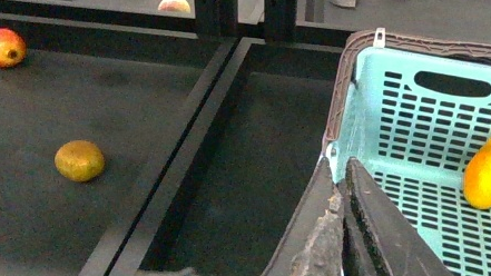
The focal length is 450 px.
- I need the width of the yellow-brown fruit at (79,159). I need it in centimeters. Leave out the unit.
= 7.3
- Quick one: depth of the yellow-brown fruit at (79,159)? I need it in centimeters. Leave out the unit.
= 64.4
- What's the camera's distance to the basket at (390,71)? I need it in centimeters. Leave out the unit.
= 64.1
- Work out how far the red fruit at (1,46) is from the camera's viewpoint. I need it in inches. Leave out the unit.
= 35.0
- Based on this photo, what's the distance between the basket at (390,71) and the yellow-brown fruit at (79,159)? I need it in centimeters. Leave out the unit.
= 46.9
